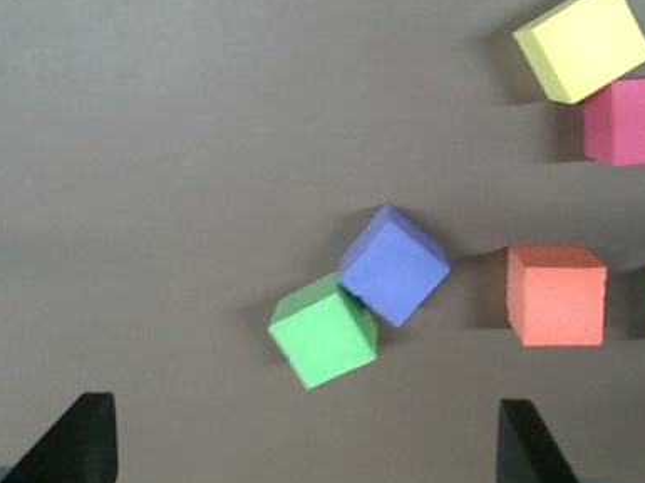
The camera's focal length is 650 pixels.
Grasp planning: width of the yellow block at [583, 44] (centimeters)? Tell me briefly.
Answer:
To grasp the yellow block at [583, 44], the gripper must open about 7.5 cm.
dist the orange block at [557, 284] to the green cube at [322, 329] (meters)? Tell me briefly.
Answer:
From the orange block at [557, 284] to the green cube at [322, 329] it is 0.177 m.
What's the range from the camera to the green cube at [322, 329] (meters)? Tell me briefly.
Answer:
The green cube at [322, 329] lies at roughly 0.488 m from the camera.
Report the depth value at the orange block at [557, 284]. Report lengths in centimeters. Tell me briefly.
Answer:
The orange block at [557, 284] lies at roughly 47.9 cm from the camera.
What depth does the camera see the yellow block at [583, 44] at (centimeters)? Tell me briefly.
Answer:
The yellow block at [583, 44] has a depth from the camera of 44.7 cm.
